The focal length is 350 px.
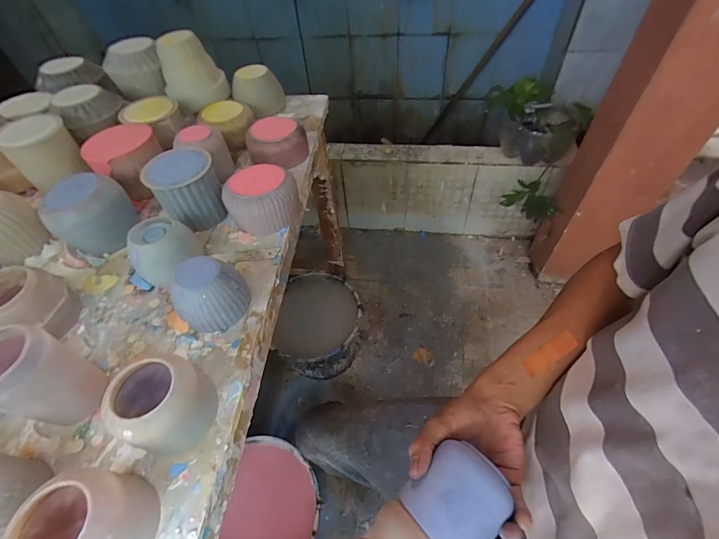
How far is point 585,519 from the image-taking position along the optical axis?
0.893ft

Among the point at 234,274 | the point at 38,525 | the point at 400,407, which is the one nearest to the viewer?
the point at 38,525

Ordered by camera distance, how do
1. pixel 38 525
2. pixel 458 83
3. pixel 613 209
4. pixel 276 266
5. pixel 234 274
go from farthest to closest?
1. pixel 458 83
2. pixel 613 209
3. pixel 276 266
4. pixel 234 274
5. pixel 38 525

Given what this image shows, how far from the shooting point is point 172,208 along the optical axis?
495 mm

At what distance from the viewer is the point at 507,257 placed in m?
1.425

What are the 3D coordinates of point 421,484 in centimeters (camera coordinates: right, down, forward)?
(5.1, 17.8, 28.7)

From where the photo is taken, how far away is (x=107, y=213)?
1.601ft

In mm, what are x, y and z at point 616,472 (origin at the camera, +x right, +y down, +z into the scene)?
(191, 151, 258)

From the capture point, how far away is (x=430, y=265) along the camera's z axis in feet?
4.682

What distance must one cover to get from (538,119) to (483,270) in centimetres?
57.9

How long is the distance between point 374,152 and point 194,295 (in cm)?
107.9

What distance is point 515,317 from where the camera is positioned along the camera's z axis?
1.259 m

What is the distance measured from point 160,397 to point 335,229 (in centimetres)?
79.0

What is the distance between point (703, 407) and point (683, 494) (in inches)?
2.59

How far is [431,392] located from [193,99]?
102.6 centimetres

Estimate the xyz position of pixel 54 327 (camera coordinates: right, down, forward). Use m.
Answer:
(-0.369, 0.070, 0.420)

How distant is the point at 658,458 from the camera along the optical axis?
23.3 cm

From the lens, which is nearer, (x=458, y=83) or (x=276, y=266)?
(x=276, y=266)

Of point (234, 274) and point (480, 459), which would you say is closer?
point (480, 459)

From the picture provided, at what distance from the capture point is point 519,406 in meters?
0.360

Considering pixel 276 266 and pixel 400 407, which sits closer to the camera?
pixel 276 266

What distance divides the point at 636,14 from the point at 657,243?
1189 millimetres

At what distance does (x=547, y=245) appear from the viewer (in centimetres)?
122.4
